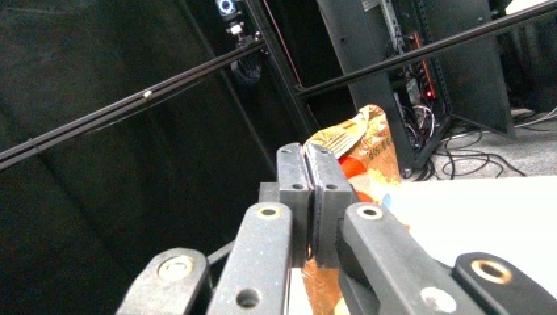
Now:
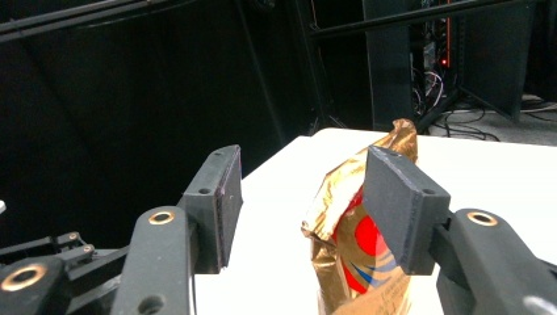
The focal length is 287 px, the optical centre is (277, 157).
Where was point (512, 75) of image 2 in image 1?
[496, 96]
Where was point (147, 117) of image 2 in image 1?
[157, 200]
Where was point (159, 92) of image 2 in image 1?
[165, 175]
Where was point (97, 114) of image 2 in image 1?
[110, 207]
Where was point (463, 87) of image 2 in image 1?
[453, 113]
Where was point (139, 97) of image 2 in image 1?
[147, 183]
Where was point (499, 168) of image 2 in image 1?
[493, 208]
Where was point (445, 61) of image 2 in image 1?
[430, 92]
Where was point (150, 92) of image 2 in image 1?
[157, 177]
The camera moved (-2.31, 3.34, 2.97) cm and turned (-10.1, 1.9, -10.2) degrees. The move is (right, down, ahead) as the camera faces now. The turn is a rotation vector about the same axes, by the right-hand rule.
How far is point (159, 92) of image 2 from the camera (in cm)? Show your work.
Same point in image 1: (165, 175)
Lens distortion: small
With the camera's turn undone = (165, 175) rotated by (10.1, -1.9, 10.2) degrees = (156, 103)
Disparity in y = 103 − 92 = 11 px
Pixels from centre = 103 − 157 = -54 px
Depth = (focal length × move down − pixels from centre × move ahead) / disparity = (287 × 3.34 − (-54) × 2.97) / 11 = (958.58 − (-160.38)) / 11 = 1118.96 / 11 = 101.7 cm
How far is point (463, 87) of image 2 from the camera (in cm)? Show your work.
Same point in image 1: (453, 113)
Lens distortion: small
With the camera's turn undone = (453, 113) rotated by (10.1, -1.9, 10.2) degrees = (455, 93)
Disparity in x = 455 − 463 = -8 px, too small to triangulate
Depth ≈ 168.4 cm
